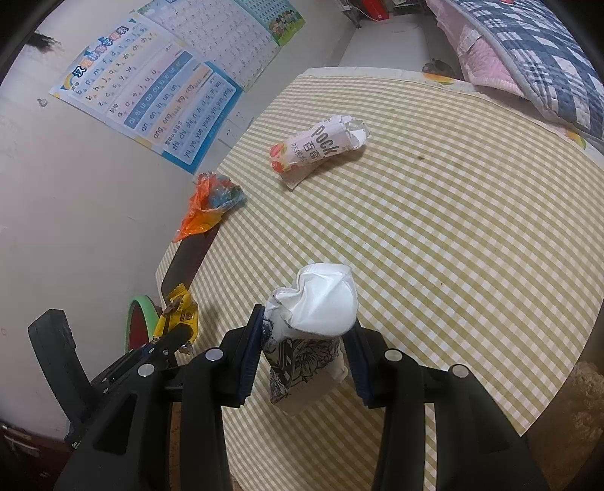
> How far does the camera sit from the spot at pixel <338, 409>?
15.3 cm
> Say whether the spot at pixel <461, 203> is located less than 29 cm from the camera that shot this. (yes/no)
yes
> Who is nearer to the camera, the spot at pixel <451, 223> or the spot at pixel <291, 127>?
the spot at pixel <451, 223>
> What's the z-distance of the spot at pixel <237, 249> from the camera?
28.1 cm
